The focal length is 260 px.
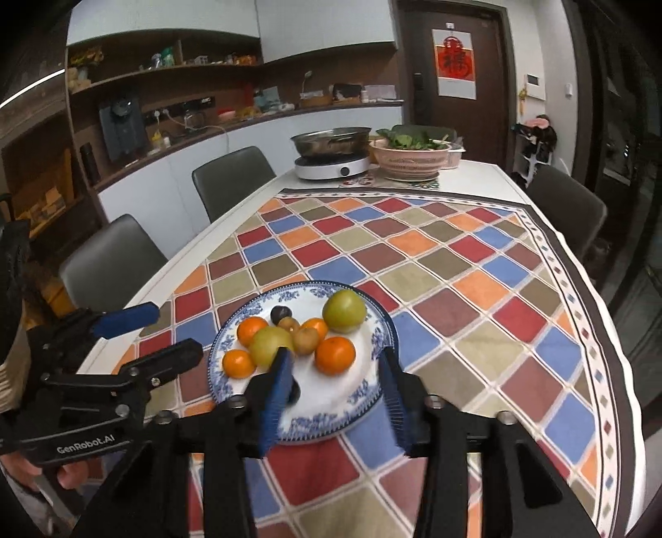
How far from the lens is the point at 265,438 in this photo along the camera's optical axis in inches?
2.80

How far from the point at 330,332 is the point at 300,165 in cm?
63.8

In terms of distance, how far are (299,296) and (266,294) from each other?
4.8 cm

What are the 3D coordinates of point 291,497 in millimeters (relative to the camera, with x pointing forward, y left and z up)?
(160, 38, -181)

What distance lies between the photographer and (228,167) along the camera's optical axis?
0.843 meters

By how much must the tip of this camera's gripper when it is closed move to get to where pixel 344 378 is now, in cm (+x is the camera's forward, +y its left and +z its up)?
(11.8, -0.9, -5.8)

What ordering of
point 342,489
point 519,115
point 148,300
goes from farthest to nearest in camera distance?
point 519,115
point 148,300
point 342,489

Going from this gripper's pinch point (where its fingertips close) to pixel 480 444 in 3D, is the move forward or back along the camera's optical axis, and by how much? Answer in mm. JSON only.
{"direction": "back", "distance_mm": 64}

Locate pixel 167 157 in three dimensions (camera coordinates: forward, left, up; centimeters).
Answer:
(85.1, 74.4, 56.6)

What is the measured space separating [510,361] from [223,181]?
38.37 inches

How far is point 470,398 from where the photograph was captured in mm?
210

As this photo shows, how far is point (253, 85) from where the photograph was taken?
1713mm

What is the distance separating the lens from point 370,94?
1.597 meters

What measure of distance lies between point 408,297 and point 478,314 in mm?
98

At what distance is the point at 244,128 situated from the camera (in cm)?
127.3

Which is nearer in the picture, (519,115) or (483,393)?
(483,393)

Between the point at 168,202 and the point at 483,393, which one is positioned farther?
the point at 168,202

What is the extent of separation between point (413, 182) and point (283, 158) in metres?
1.374

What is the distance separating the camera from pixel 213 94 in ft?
4.442

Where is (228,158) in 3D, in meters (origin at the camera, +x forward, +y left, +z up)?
(0.844, 0.416, 0.494)

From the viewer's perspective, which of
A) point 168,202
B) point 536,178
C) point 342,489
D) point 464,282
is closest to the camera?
point 342,489

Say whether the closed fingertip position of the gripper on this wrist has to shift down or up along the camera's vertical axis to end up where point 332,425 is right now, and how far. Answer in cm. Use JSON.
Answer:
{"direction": "down", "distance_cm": 8.7}

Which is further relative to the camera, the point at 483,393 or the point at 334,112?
the point at 334,112

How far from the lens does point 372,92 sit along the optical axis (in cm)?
158.5

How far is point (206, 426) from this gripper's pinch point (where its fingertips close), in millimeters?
77

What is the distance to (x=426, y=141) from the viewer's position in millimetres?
689

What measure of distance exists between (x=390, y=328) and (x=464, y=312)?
0.107 m
